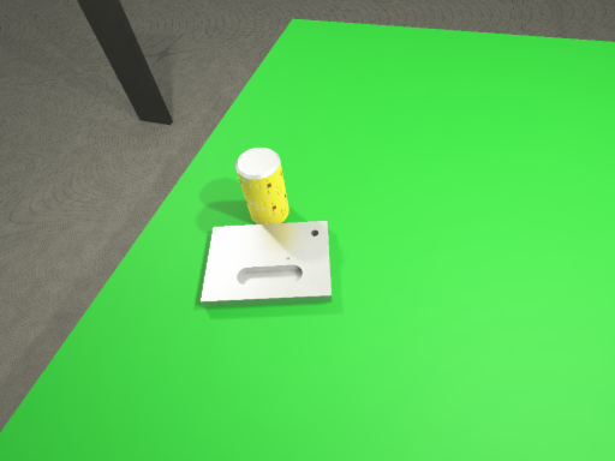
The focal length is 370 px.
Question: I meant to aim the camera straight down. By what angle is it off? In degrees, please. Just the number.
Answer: 37

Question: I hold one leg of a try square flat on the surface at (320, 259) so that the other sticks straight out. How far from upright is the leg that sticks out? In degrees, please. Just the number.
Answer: 0

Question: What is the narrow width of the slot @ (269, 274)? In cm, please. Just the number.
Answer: 3.0

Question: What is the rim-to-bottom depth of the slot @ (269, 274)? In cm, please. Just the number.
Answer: 1.4

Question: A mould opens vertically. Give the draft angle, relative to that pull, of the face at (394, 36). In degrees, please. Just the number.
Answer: 90

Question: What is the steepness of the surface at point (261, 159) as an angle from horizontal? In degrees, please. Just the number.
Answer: 0

